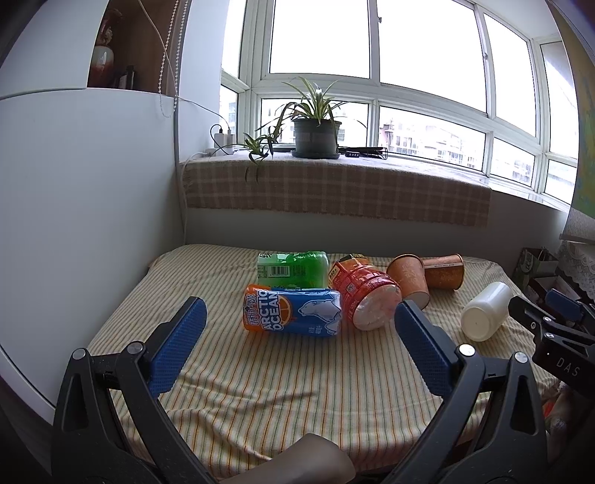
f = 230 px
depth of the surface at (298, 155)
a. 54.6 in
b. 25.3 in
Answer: b
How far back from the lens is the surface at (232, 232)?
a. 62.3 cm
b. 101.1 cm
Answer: a
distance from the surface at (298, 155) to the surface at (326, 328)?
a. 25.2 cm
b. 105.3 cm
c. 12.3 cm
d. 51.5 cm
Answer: d
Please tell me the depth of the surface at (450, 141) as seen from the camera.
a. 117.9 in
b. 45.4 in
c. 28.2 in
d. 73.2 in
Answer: b
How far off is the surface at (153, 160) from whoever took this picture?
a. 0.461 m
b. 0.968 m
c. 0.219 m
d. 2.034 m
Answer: a
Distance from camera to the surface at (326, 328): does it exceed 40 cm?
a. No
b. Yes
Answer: a
